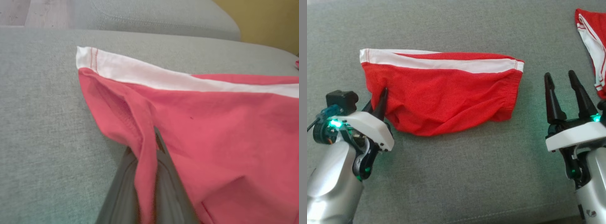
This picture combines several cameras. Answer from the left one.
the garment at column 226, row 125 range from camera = 13.9 cm
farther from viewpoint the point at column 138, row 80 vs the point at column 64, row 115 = The point at column 138, row 80
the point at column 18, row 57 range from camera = 15.4 cm
